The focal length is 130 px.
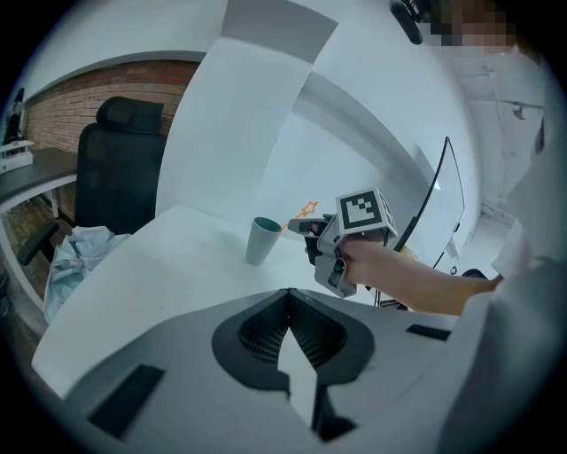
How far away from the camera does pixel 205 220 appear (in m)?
0.450

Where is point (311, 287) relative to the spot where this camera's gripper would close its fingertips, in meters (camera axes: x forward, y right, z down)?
(0.258, 0.070, 0.131)

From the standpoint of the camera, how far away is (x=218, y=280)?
263 mm

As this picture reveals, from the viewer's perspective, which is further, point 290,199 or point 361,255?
point 290,199

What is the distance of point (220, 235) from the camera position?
0.410m

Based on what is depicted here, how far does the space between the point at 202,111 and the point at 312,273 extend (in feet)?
2.293

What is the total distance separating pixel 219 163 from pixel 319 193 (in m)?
0.532

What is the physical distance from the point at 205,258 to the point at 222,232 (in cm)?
14.4

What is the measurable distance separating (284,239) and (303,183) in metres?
0.328

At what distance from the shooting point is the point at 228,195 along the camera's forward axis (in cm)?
48.8

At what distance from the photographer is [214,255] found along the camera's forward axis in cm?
32.3

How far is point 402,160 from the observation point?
670 mm

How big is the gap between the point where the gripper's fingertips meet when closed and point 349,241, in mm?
115

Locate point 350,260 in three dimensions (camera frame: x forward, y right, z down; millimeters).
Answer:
(187, 99, 53)

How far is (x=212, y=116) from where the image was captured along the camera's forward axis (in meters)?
0.363

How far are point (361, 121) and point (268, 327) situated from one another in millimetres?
902

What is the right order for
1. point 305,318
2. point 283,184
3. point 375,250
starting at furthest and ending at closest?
point 283,184
point 375,250
point 305,318

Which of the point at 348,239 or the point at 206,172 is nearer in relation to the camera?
the point at 348,239

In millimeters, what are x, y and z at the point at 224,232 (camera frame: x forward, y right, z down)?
(435, -206, 26)

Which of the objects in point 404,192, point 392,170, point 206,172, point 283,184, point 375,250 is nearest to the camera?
point 375,250

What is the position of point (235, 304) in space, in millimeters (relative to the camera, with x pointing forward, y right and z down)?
(75, -31, 50)

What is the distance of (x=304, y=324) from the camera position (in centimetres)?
8.0

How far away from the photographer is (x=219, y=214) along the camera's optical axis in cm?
51.0

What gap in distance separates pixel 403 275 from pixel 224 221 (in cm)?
54.7

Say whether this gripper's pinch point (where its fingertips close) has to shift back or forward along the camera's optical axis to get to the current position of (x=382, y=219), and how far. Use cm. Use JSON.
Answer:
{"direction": "forward", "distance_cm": 3.6}

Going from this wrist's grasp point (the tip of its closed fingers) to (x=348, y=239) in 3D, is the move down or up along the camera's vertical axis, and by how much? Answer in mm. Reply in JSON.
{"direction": "up", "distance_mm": 32}

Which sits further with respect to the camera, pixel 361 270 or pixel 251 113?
pixel 251 113
